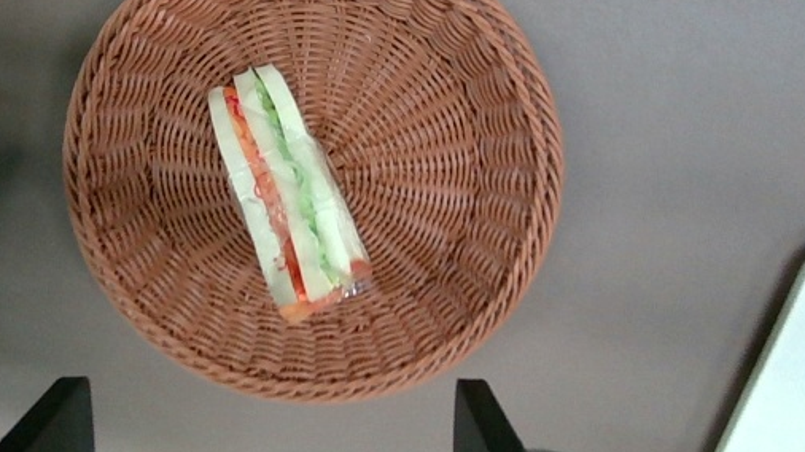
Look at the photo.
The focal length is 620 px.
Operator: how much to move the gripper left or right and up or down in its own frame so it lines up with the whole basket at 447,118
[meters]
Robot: It's 0.091 m to the right and 0.059 m up in the gripper's frame.
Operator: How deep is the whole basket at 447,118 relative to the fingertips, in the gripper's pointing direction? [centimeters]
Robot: 23.6 cm from the fingertips.
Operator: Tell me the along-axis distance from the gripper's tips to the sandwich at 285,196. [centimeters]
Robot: About 16.5 cm, forward only.
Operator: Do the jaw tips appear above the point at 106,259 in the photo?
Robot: No.
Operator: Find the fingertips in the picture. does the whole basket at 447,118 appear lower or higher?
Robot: In the picture, the whole basket at 447,118 appears higher than the fingertips.
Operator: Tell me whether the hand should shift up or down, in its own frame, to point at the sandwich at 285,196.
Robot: In gripper coordinates, pointing straight at the sandwich at 285,196 requires the gripper to move up.
